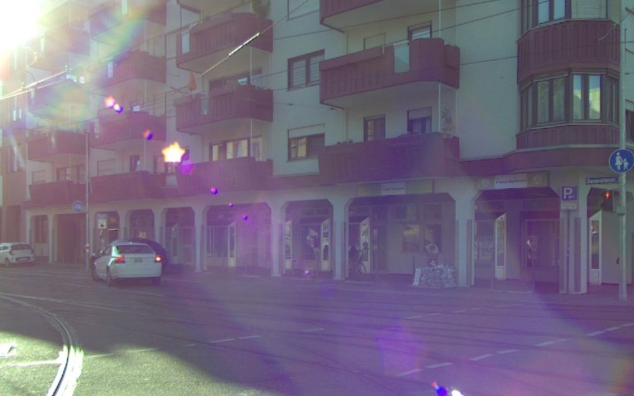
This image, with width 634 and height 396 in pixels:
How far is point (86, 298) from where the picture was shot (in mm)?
15984

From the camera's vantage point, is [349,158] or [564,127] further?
[349,158]

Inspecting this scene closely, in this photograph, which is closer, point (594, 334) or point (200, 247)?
point (594, 334)

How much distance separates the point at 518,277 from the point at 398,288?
18.7 ft

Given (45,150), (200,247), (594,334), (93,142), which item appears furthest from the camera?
(45,150)

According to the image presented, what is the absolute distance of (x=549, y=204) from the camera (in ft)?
76.4

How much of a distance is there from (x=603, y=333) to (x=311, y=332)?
4.68 metres

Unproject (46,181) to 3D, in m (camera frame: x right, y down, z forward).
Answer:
(-17.01, -0.99, 37.91)

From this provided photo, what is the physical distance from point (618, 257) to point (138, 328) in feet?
54.8

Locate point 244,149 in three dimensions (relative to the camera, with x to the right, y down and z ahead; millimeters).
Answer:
(-3215, -2028, 27036)

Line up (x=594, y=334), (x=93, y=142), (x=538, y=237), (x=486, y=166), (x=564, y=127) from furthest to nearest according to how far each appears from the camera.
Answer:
(x=93, y=142) → (x=538, y=237) → (x=486, y=166) → (x=564, y=127) → (x=594, y=334)

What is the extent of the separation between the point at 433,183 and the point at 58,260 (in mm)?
29310

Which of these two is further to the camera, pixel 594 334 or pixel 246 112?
pixel 246 112

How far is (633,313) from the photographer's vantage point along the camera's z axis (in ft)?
41.3

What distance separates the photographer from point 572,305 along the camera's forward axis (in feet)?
46.9

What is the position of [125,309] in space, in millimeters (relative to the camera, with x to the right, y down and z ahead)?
(-4291, 2395, 13429)

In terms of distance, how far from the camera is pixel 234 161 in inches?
973

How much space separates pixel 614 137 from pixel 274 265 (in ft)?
43.4

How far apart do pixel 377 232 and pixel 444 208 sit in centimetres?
335

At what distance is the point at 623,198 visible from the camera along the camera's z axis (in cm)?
2077

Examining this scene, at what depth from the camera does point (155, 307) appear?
550 inches

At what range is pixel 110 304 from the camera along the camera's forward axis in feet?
47.4

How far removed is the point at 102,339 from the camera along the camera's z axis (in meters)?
9.14
